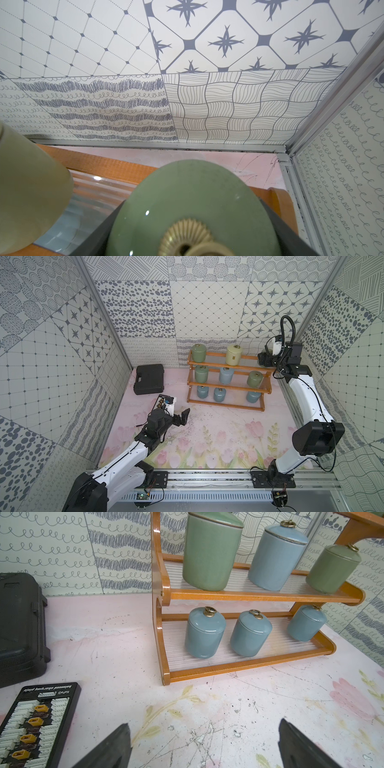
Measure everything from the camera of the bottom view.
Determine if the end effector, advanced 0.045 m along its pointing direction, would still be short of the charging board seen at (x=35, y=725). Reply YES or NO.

YES.

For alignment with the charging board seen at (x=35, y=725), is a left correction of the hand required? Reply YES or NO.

YES.

